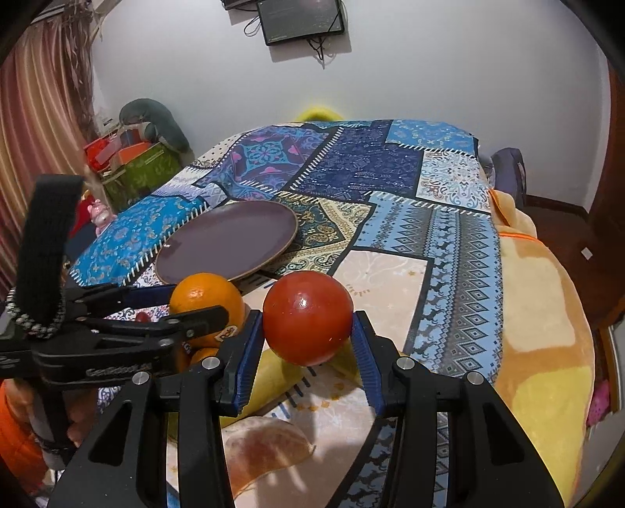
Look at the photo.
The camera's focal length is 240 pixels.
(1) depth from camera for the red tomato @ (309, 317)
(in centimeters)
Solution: roughly 10.3 centimeters
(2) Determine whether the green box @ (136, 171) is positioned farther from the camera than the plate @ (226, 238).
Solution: yes
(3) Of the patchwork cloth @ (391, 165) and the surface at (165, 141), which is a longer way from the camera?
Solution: the surface at (165, 141)
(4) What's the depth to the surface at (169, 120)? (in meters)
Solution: roughly 1.172 meters
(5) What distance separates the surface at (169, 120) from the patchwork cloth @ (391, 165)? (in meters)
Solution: roughly 1.471 meters
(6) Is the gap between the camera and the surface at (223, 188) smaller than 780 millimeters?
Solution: yes
